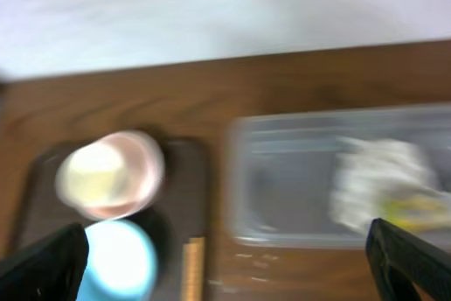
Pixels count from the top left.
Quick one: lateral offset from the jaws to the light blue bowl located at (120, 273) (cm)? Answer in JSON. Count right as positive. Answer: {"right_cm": -13.5}
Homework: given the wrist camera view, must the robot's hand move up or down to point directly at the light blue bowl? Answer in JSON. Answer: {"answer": "down"}
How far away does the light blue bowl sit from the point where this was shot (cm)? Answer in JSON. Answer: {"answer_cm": 37.4}
